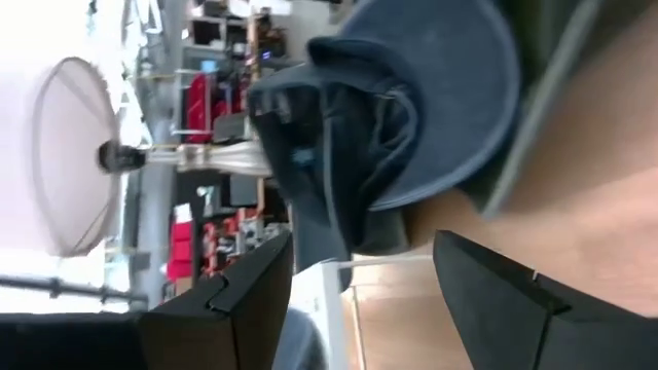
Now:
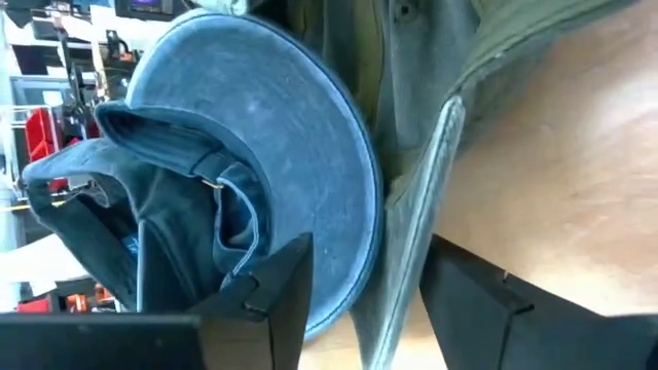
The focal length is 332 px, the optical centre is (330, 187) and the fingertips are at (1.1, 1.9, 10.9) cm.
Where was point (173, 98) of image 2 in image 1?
[368, 33]
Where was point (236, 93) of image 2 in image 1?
[418, 28]
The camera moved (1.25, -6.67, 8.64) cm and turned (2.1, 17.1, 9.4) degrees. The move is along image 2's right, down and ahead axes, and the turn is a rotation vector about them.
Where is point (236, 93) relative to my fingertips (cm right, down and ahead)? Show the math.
Match in image 1: (418, 28)
Lens distortion: small
Corrected for the turn = (418, 28) rotated by (-2.1, -17.1, -9.4) degrees = (292, 42)
Disparity in x = 292 - 236 = 56 px
Pixels from centre = 292 - 330 = -38 px
Depth = (focal length * move right - pixels from centre * move ahead) / disparity = (332 * 1.25 - (-38) * 8.64) / 56 = (415 - (-328.32)) / 56 = 743.32 / 56 = 13.3 cm
Right of the camera = (x - centre x) * depth / focal length = (236 - 330) * 13.3 / 332 = -3.8 cm
Down from the camera = (y - centre y) * depth / focal length = (93 - 187) * 13.3 / 332 = -3.8 cm
Offset = (right, down, depth) - fingertips = (-3.8, -3.8, 13.3) - (1.1, 1.9, 10.9) = (-4.9, -5.7, 2.4) cm
If I closed now, would that point be between the fingertips? no
